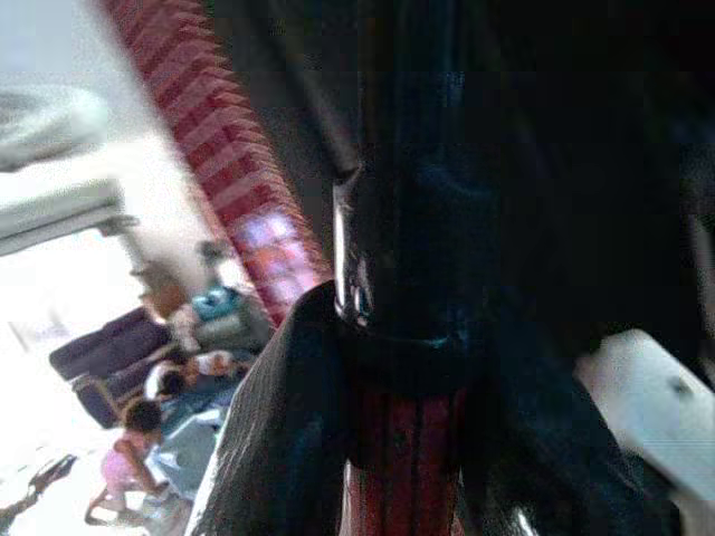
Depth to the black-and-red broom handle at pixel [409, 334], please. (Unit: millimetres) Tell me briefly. 60 mm from the camera.
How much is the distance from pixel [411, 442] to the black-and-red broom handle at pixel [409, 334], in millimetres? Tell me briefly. ~19 mm
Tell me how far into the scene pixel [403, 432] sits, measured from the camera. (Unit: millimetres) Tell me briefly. Looks like 68 mm.
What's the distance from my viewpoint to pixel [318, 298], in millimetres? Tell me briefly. 73 mm or so.
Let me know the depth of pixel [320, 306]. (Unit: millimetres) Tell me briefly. 71 mm.
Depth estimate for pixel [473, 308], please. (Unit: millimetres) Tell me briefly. 60 mm from the camera.
